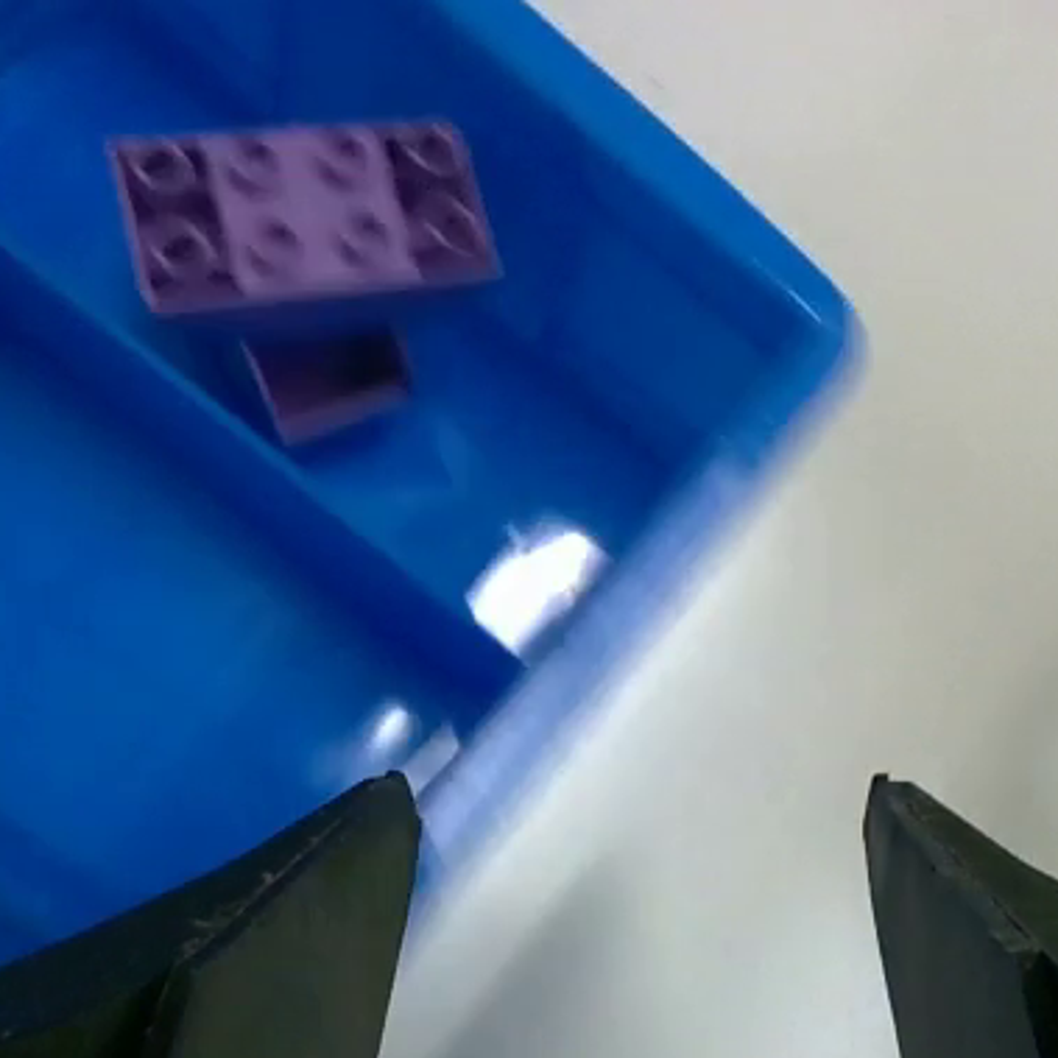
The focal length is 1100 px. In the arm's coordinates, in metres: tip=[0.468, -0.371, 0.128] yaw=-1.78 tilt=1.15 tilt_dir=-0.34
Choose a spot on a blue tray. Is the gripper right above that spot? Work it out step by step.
Blue tray: pixel (101, 635)
Where the gripper would land: (522, 872)
Gap right in the image ≈ -0.093 m
Gap up in the image ≈ 0.047 m
Image right, in the arm's axes = (cos(yaw), sin(yaw)) = (cos(-1.78), sin(-1.78)) = (-0.208, -0.978)
Image up, in the arm's axes = (-sin(yaw), cos(yaw)) = (0.978, -0.208)
Move = gap right × image right + gap up × image up = -0.093 × (-0.208, -0.978) + 0.047 × (0.978, -0.208) = (0.065, 0.081) m
New position = tip + move = (0.468, -0.371) + (0.065, 0.081) = (0.533, -0.290) m
Distance to move = √(0.065² + 0.081²) = 0.104 m
Lined up (within 0.02 m)? 0.104 ≥ 0.02, so no
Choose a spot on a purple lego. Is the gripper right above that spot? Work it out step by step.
Purple lego: pixel (314, 221)
Where the gripper would land: (522, 872)
Gap right in the image ≈ -0.052 m
Gap up in the image ≈ 0.109 m
Image right, in the arm's axes = (cos(yaw), sin(yaw)) = (cos(-1.78), sin(-1.78)) = (-0.208, -0.978)
Image up, in the arm's axes = (-sin(yaw), cos(yaw)) = (0.978, -0.208)
Move = gap right × image right + gap up × image up = -0.052 × (-0.208, -0.978) + 0.109 × (0.978, -0.208) = (0.117, 0.028) m
New position = tip + move = (0.468, -0.371) + (0.117, 0.028) = (0.585, -0.343) m
Distance to move = √(0.117² + 0.028²) = 0.120 m
Lined up (within 0.02 m)? 0.120 ≥ 0.02, so no
